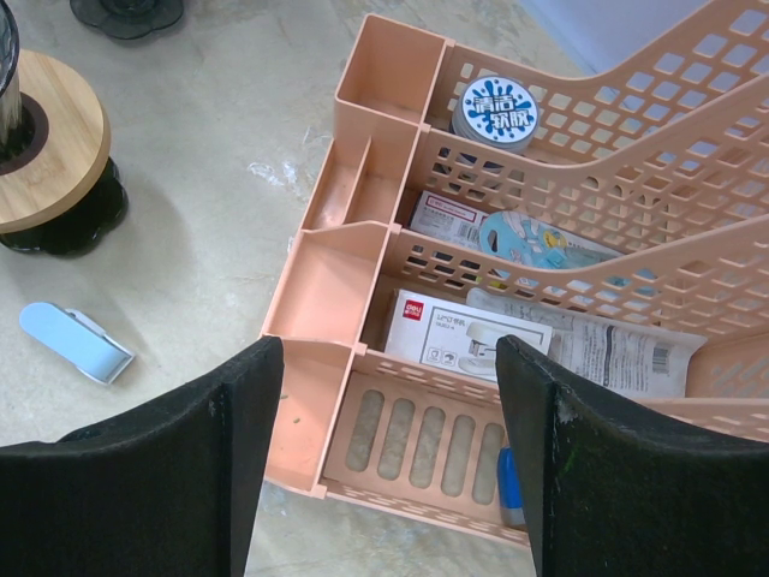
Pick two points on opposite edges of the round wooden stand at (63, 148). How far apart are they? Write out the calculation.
True span ≈ 12.9 cm
Opposite edges: (63, 65), (63, 254)
Span in the image = 254 − 65 = 189 px
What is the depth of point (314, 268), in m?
0.35
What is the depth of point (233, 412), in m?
0.10
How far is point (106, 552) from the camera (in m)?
0.06
